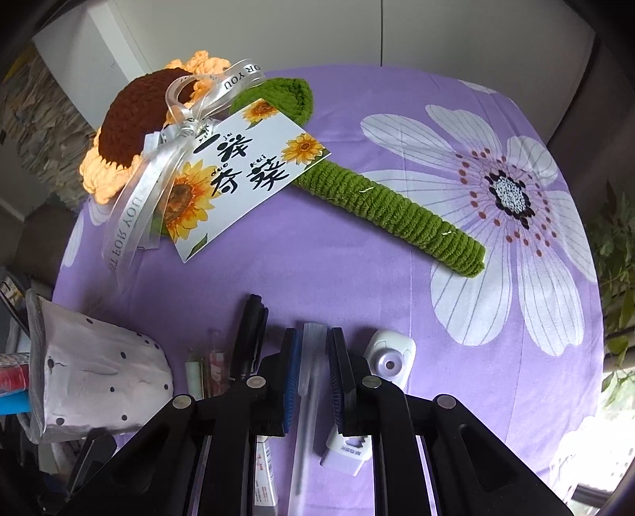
The spot at pixel (143, 237) sits 13.5 cm from the camera.
Weighing the spot at pixel (246, 215) against the spot at pixel (289, 482) for camera distance, the nearer is the spot at pixel (289, 482).
The distance from the camera to the spot at pixel (169, 366) comes out to 12.5 cm.
The spot at pixel (409, 342) sits 10.7 cm from the camera.
In camera coordinates, the spot at pixel (468, 116) has a depth of 18.9 cm.
The picture puts the spot at pixel (484, 398) at a depth of 9.9 cm.
The 3D distance between the spot at pixel (169, 366) and the spot at pixel (484, 398) comes to 19.3 cm.
